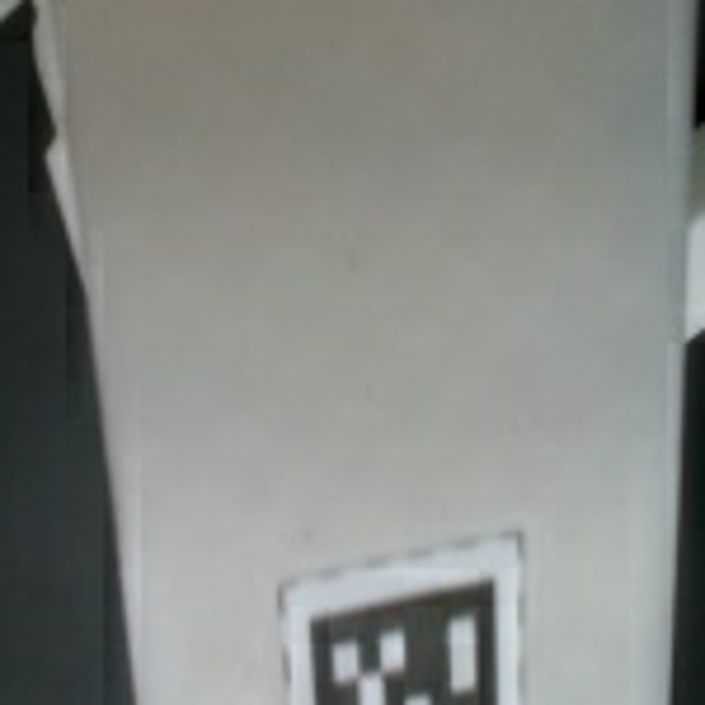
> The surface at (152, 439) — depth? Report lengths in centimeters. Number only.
7.3
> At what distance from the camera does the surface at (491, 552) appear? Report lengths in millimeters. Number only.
80
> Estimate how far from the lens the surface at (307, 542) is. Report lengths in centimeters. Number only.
7.7
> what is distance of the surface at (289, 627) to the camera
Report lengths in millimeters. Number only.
79
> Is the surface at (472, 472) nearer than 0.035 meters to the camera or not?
Nope.
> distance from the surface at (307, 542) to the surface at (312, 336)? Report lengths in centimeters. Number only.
1.3
